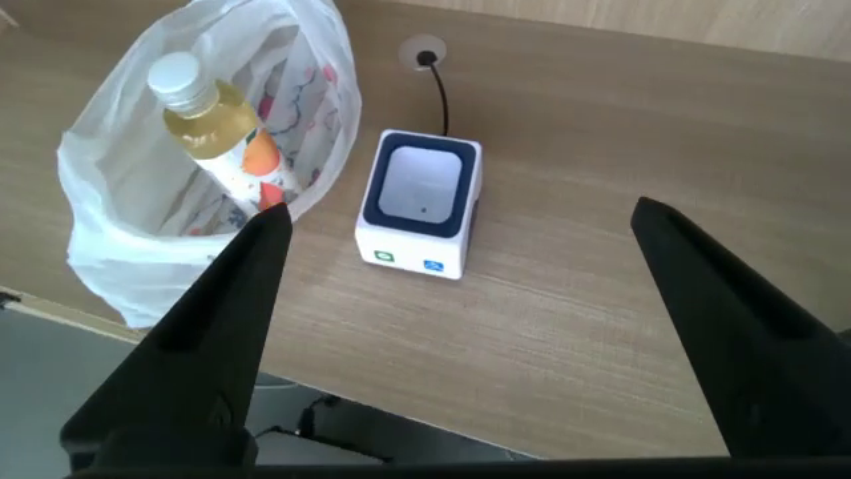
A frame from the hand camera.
If a grasp were aimed at the exact centre of this view, on which side of the gripper would the bag at (x=157, y=220) be, right or left?
Left.
Starting from the middle of the photo, should the arm slide right or left to touch the bag at (x=157, y=220)?
Left.
